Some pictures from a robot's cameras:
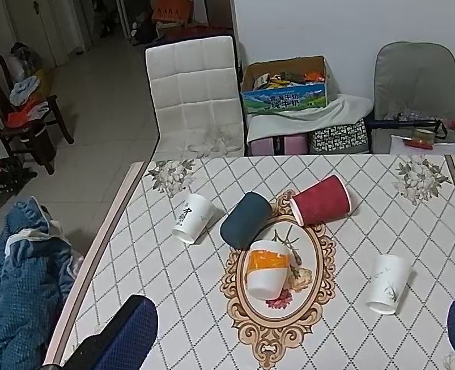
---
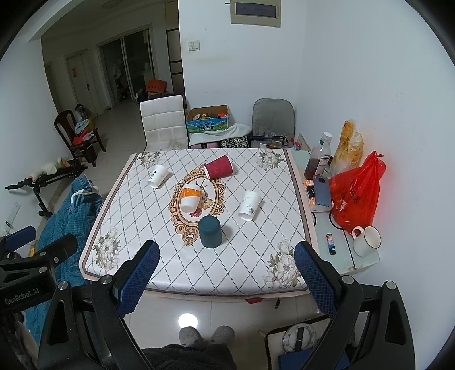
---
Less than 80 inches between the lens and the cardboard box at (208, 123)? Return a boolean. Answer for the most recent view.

true

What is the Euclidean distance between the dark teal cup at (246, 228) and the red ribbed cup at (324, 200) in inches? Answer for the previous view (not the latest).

6.5

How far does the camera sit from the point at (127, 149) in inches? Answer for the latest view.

88.5

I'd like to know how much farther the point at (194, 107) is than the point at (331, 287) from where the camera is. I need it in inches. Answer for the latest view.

53.9

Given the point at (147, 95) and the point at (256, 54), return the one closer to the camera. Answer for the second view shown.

point at (256, 54)

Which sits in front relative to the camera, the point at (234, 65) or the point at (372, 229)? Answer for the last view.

point at (372, 229)

